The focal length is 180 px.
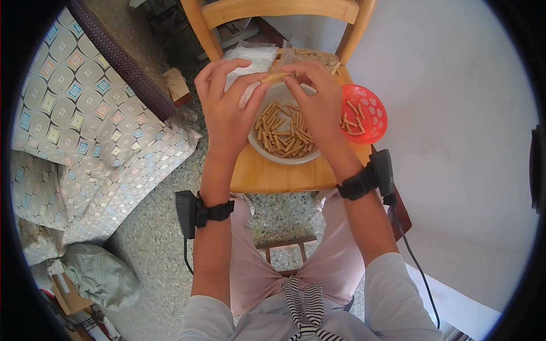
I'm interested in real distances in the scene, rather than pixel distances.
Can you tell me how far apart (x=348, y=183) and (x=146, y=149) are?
640 millimetres

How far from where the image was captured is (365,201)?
24.9 centimetres

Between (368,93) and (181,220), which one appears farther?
(368,93)

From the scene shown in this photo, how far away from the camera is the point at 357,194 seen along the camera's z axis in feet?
0.833

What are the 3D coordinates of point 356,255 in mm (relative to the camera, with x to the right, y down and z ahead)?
(169, 184, 313)

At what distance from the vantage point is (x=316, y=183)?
0.418m

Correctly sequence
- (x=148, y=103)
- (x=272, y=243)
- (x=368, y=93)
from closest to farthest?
(x=148, y=103) < (x=368, y=93) < (x=272, y=243)

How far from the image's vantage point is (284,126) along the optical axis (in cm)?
42.6

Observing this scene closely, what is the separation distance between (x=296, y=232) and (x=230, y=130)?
2.356 ft

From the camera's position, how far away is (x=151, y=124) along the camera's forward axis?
37.8 centimetres

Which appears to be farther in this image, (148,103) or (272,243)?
(272,243)

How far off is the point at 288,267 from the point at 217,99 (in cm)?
85.9

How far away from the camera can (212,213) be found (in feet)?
0.794

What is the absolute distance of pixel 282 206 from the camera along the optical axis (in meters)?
0.835

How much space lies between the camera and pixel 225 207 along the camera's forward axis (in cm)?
26.6

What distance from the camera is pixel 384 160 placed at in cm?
23.4

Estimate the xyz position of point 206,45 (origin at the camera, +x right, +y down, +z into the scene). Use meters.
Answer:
(-0.179, -0.312, 0.330)

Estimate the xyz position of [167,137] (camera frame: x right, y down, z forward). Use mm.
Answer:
(-410, -118, 552)

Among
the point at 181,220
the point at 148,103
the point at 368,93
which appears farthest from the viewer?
the point at 368,93

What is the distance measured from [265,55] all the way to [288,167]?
0.335m

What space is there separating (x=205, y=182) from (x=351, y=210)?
0.238 m

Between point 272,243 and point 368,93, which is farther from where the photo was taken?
point 272,243

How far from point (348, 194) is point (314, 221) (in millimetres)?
605
